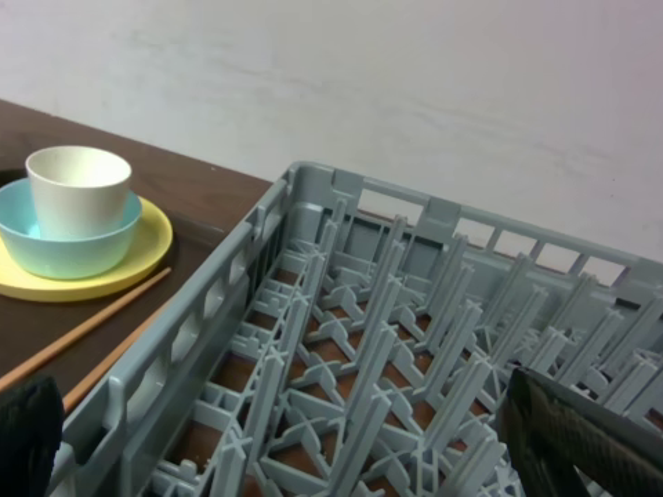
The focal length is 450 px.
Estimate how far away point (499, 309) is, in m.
0.417
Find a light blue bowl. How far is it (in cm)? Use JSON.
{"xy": [61, 260], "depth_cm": 34.5}
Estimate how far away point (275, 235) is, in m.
0.406
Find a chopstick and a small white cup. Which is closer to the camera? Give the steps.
Chopstick: pixel (36, 361), depth ≈ 29.0 cm
Small white cup: pixel (79, 174), depth ≈ 36.9 cm
Depths: 29.0 < 36.9
Closer: chopstick
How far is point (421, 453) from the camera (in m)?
0.275
